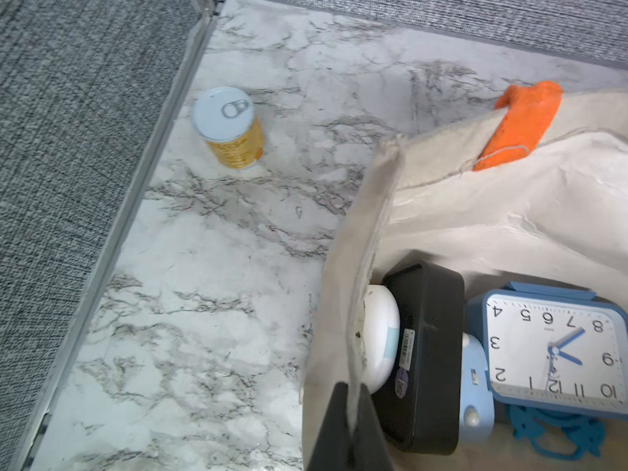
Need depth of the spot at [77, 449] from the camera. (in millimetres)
318 millimetres
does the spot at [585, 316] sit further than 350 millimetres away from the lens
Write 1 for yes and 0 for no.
0
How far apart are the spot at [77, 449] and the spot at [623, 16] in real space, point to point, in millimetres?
898 millimetres
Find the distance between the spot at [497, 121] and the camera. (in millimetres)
116 millimetres
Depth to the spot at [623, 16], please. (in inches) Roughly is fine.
15 inches
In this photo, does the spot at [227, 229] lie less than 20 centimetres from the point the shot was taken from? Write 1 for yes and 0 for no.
0
